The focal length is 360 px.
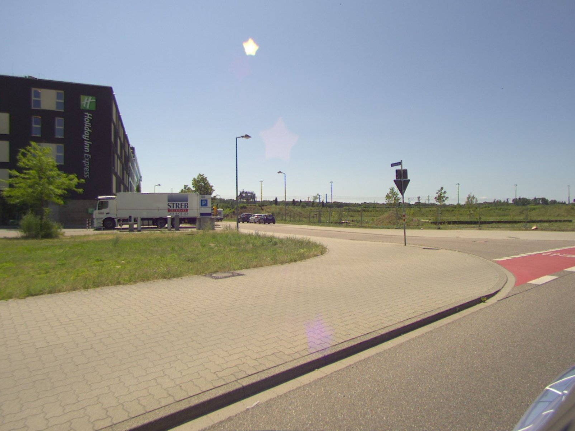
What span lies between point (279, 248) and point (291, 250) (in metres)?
0.99

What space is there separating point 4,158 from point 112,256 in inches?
1487

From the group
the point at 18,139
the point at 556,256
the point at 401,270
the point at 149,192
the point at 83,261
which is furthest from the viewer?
the point at 18,139

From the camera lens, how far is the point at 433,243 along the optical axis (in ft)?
56.1

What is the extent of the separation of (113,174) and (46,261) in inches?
1521

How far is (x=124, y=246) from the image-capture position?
1447cm

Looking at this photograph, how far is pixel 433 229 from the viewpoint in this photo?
30.4 metres

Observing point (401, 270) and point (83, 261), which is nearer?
point (401, 270)

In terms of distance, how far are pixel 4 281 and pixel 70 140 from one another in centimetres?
4065

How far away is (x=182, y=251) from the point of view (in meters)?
12.9

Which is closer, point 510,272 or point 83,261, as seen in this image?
point 510,272

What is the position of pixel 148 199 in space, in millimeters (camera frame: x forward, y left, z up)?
(33128, 13102, 1461)

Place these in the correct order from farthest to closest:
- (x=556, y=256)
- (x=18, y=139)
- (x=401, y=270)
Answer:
(x=18, y=139)
(x=556, y=256)
(x=401, y=270)

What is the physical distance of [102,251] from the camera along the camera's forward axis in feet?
42.0

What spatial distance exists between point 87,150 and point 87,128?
2.46 m

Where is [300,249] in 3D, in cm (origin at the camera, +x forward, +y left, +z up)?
(1276, -44, -116)

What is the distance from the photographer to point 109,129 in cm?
4181

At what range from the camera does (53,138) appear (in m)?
39.6

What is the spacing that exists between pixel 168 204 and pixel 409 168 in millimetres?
24026

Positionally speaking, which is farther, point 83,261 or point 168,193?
point 168,193

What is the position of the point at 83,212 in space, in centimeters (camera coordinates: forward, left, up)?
(4078, 2390, 31)

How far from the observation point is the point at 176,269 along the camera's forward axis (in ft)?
26.6

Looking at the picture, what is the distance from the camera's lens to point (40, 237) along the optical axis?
664 inches
